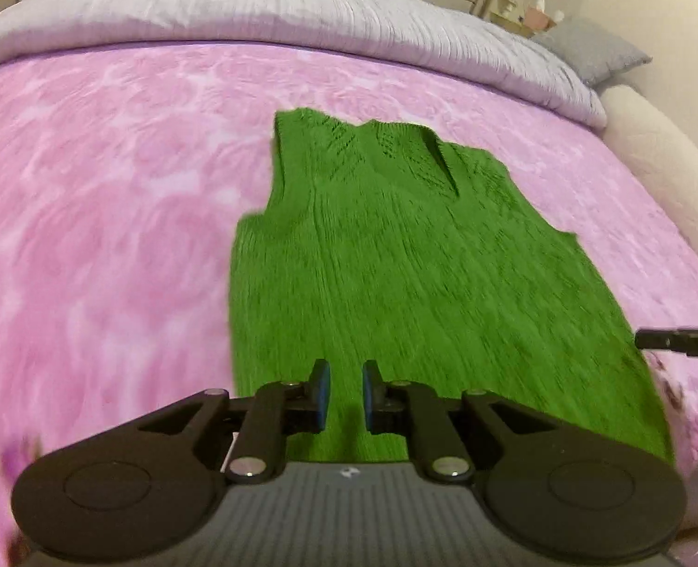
Operator: how about the point at (119, 333), is it farther than 8.8 centimetres from the camera
(yes/no)
Robot: Yes
Operator: Measure how far the grey duvet at (310, 20) and the point at (119, 333) are from each other. Roughly is fine. Don't use digits.
Robot: Sixty-seven centimetres
Operator: If I'm looking through this camera, how far away is the grey duvet at (310, 20)? Roughly is fine. Don't use digits.
Robot: Fifty-five centimetres
Operator: What's the camera depth reading for the point at (136, 192)? Roughly is fine. Don't use digits.
Robot: Twenty-six centimetres
Operator: How much distance separates the camera from the point at (340, 418)? Roughly is fine. Don't use digits.
Robot: Seventeen centimetres
Operator: How distant is the point at (340, 418) from the point at (585, 108)? Roughly is fine. Don't use digits.
Robot: One hundred twenty-five centimetres
